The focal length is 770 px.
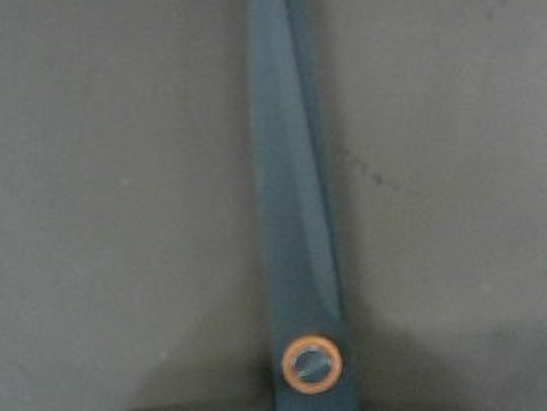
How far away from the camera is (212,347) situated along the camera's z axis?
5.55 inches

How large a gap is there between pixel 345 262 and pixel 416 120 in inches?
1.12

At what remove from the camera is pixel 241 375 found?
14.2 cm

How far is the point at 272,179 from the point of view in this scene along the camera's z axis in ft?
0.443

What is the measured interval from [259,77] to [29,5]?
0.135 feet

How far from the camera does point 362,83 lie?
0.447 ft

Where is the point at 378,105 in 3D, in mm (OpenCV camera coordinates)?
(19, -18, 137)

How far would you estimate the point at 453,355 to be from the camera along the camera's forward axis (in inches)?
5.66

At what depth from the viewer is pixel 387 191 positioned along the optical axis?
0.456 ft

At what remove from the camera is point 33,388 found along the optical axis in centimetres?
14.0

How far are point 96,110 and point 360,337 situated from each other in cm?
6.3

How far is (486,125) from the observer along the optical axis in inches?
5.45

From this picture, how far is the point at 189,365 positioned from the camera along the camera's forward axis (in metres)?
0.141

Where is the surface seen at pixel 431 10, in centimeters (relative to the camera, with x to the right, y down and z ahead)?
(2.7, -3.4, 13.5)

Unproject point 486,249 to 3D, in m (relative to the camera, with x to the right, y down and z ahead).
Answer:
(0.039, 0.008, 0.141)

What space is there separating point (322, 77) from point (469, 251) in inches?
1.64

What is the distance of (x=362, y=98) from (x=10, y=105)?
0.202 ft

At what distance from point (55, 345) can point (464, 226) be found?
0.078 meters
